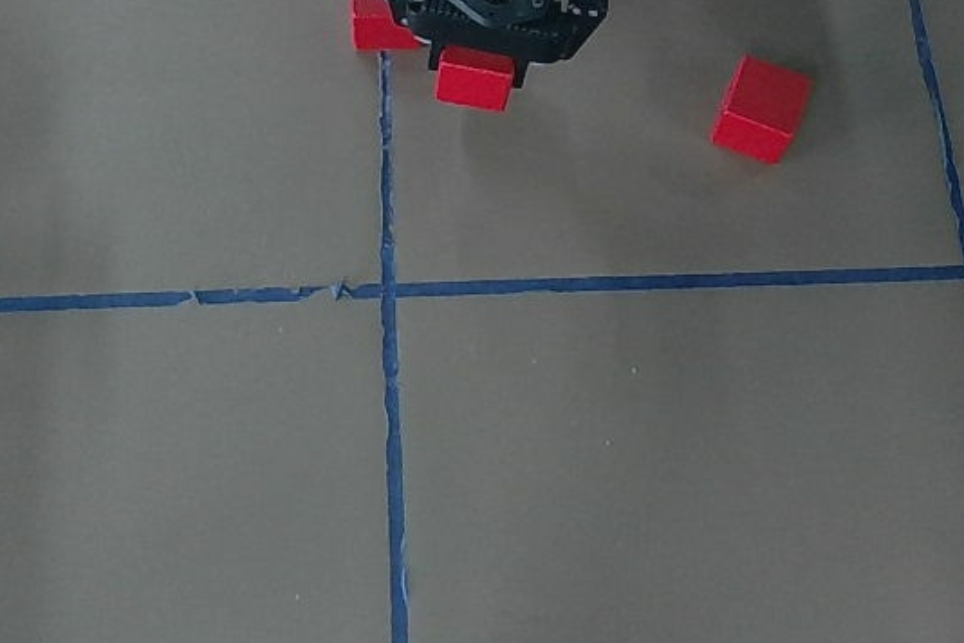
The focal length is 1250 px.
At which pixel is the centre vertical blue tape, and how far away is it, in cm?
(398, 524), 77.6 cm
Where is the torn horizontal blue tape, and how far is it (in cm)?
(55, 302), 82.0 cm
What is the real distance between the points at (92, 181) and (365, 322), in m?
0.214
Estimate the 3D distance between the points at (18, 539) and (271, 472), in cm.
15.7
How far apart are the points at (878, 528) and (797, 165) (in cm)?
25.0
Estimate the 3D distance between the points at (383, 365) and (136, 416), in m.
0.159
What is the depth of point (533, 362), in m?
0.819
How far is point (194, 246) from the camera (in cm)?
84.3
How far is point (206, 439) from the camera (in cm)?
78.9
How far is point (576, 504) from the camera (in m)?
0.782
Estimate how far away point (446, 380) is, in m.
0.812
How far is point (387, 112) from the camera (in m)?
0.888
